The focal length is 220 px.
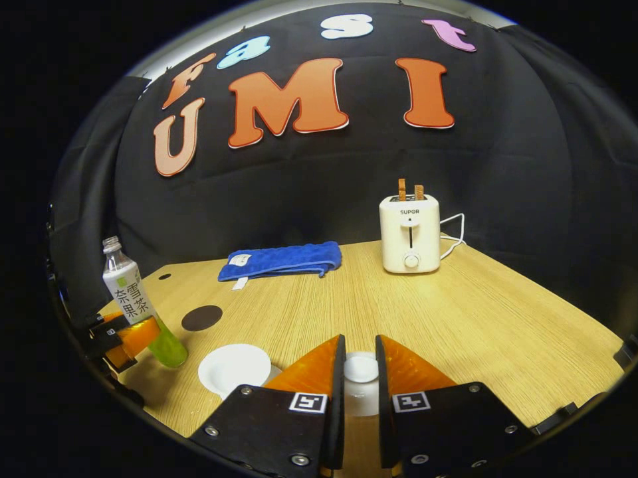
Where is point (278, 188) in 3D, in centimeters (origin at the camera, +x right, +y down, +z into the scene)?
(-13.1, -17.6, 63.9)

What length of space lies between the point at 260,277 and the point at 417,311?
1.322 ft

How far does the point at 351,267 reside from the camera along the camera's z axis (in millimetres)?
520

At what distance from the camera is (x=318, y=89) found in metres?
0.489

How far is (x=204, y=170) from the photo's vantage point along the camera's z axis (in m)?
0.630

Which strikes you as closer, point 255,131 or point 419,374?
point 419,374

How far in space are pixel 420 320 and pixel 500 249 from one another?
1.782 ft

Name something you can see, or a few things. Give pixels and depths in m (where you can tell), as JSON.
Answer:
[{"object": "folded blue cloth", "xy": [279, 260], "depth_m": 0.563}, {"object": "teacup", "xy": [234, 367], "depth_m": 0.160}, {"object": "bottle", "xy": [129, 292]}, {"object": "dark round coaster", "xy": [202, 318], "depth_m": 0.351}, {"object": "cream toaster", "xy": [409, 233], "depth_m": 0.393}, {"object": "lid", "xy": [361, 372], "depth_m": 0.105}]

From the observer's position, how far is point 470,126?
0.466 m

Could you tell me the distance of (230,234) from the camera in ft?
2.356

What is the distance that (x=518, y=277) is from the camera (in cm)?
27.3

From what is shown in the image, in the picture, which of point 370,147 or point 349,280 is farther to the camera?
point 370,147

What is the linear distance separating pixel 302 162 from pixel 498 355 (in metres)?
0.667

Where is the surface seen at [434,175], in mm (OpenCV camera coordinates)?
(353, -233, 568)

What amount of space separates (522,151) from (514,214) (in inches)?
9.69

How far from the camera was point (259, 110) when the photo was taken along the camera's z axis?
0.533 m

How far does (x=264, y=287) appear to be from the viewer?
47.8 centimetres

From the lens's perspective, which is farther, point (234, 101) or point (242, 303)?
point (234, 101)
